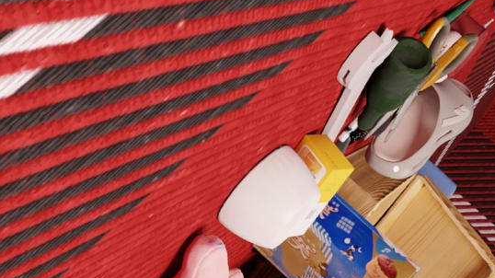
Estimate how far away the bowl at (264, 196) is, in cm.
93.7
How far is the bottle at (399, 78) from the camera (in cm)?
105.2
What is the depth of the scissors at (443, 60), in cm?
115.2
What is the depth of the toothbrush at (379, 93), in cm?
115.7
